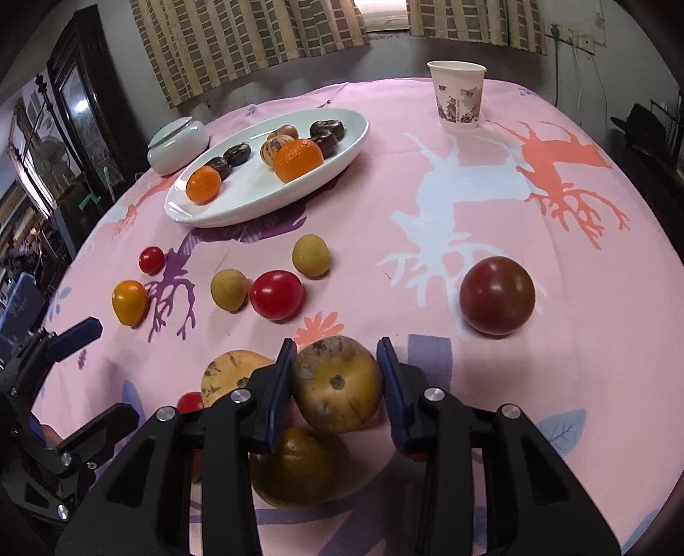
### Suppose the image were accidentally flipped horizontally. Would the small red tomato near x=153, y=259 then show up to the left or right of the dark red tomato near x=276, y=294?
right

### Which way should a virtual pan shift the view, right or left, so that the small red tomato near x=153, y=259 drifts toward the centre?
left

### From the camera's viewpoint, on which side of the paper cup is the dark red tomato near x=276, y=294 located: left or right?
left

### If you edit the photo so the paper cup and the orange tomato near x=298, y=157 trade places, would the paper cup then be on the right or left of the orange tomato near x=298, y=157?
left

